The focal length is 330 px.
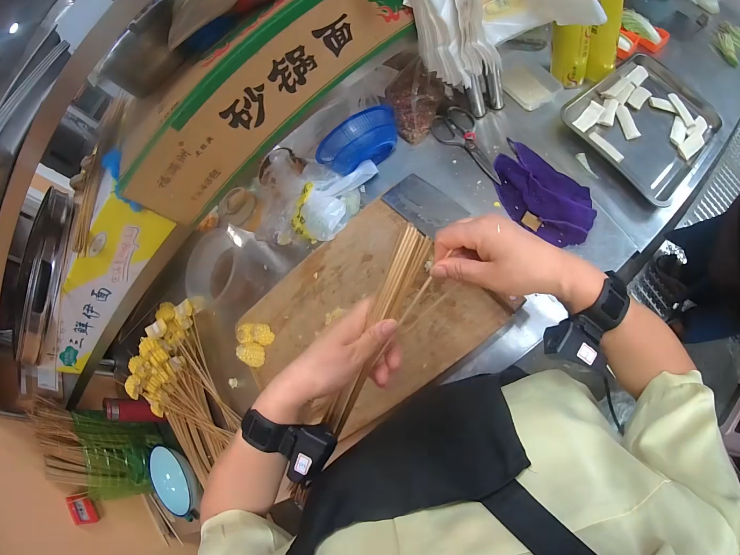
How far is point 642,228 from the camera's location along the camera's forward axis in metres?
0.46

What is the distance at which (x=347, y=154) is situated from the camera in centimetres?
58.1

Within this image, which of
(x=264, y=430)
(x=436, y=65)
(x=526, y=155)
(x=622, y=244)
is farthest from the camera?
(x=526, y=155)

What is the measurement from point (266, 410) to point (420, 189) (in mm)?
475

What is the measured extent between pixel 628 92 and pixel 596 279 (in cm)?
63.5

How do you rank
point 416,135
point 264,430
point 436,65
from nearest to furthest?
point 264,430 → point 436,65 → point 416,135

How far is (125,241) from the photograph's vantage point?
0.41 m

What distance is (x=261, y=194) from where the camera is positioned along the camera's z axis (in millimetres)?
691

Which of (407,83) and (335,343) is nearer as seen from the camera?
(335,343)

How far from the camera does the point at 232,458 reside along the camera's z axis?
0.920 ft

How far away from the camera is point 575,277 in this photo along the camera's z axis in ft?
0.77

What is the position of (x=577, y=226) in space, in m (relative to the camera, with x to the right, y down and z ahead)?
(0.348, -0.085, 0.472)

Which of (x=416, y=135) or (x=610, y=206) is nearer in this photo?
(x=610, y=206)

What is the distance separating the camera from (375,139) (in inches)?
23.15

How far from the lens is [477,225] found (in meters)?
0.26

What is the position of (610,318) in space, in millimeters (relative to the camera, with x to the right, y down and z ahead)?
(206, 37, 228)

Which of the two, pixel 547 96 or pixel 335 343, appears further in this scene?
pixel 547 96

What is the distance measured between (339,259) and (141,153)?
0.40 metres

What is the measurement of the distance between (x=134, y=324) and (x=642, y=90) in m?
1.65

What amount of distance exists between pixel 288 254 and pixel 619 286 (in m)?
0.64

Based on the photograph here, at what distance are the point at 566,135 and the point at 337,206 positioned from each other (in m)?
0.49

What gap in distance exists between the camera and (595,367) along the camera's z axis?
24.0 centimetres

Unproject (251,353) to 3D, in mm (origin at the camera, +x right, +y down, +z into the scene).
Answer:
(-235, 150, 611)
